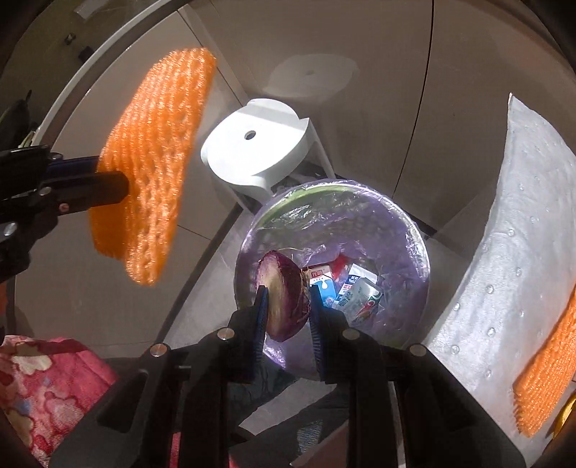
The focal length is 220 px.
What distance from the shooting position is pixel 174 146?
0.287ft

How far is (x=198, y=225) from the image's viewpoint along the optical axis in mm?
792

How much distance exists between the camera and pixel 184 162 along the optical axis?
0.090m

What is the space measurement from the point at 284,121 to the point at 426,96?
356 millimetres

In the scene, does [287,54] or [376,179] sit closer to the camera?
[287,54]

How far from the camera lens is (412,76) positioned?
0.825 ft

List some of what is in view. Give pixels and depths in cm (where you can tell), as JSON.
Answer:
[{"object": "half red onion", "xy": [284, 292], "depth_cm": 10.3}, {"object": "grey cover", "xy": [504, 252]}, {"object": "bin", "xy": [421, 259], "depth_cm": 24.5}]

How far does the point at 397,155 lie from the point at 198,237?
2.441 feet

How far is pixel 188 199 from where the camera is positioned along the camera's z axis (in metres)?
0.682

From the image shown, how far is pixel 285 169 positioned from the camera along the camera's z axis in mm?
521

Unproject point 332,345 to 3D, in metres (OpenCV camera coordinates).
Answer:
(0.016, 0.040, 0.074)

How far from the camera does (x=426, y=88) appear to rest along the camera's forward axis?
0.252m

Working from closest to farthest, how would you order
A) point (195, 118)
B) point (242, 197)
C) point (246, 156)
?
point (195, 118)
point (246, 156)
point (242, 197)

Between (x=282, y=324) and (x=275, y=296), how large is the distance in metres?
0.014

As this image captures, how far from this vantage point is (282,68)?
0.416 metres

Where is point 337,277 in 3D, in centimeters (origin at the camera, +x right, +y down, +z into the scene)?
(10.1, 8.4, 44.2)

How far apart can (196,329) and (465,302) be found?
1.041m

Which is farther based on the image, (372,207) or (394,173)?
(394,173)
